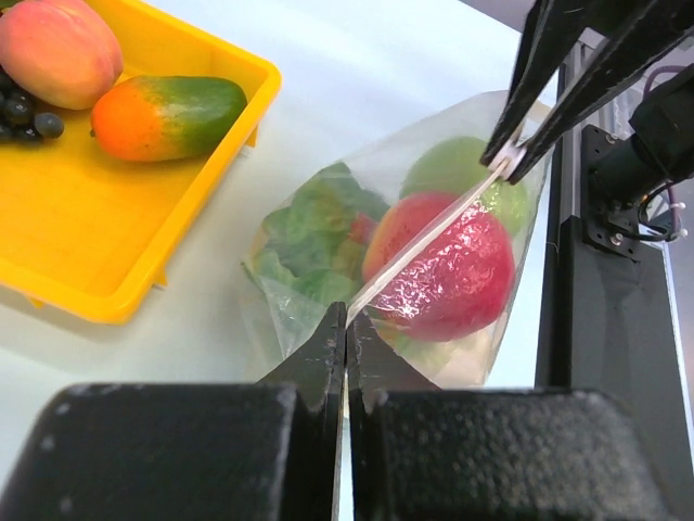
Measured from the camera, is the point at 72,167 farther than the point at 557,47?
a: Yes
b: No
a
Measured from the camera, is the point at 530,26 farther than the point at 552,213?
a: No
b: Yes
a
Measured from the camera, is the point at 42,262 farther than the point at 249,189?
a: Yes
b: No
b
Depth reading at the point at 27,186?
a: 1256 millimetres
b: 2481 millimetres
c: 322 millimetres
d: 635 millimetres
c
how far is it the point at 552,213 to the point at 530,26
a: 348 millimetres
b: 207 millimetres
a
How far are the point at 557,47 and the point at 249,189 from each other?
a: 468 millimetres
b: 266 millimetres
b
